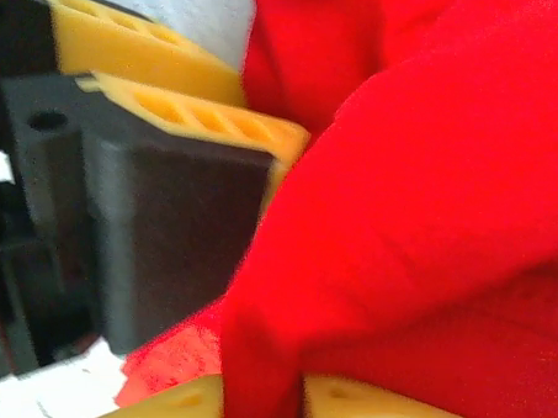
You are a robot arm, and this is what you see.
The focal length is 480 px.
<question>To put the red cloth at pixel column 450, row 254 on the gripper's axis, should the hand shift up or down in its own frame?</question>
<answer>Move up.</answer>
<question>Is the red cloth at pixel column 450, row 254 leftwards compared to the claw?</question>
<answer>No.</answer>
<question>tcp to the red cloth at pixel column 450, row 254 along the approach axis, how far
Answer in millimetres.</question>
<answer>The red cloth at pixel column 450, row 254: 7 millimetres.</answer>
